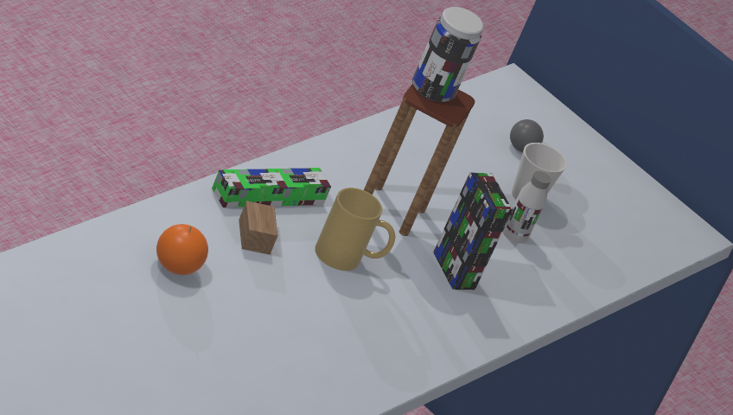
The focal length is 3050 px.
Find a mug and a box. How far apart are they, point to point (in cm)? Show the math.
Mug: at (352, 230), depth ≈ 467.2 cm
Box: at (472, 231), depth ≈ 472.8 cm
Gap across the image ≈ 18.6 cm
Depth gap = 472.8 − 467.2 = 5.6 cm
Distance = √(gap across the image² + depth gap²) = √(18.6² + 5.6²) = 19.4 cm
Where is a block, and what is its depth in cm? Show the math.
Pixel: (258, 227)
Opposite edges: (239, 224), (277, 231)
Apparent size = √((277 − 239)² + (231 − 224)²) = 39 px
Actual size ≈ 6.2 cm
Distance = focal length × actual size ÷ apparent size = 3050 × 6.2 ÷ 39 = 484.9 cm
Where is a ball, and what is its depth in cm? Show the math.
Pixel: (525, 134)
Opposite edges: (511, 140), (540, 127)
Apparent size = √((540 − 511)² + (140 − 127)²) = 32 px
Actual size ≈ 5.4 cm
Distance = focal length × actual size ÷ apparent size = 3050 × 5.4 ÷ 32 = 514.7 cm
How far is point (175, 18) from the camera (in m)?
6.45
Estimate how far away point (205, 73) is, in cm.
632.6
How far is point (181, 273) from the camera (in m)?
4.55
